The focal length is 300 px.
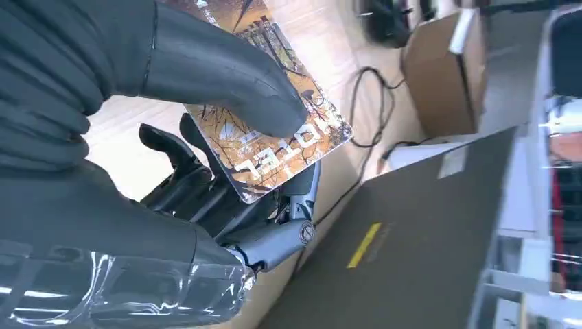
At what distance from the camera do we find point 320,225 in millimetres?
461

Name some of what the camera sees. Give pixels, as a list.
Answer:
- card (278, 140)

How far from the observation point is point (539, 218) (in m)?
0.507

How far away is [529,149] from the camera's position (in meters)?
0.465

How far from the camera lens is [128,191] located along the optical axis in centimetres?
25.9

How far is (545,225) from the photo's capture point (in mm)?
511
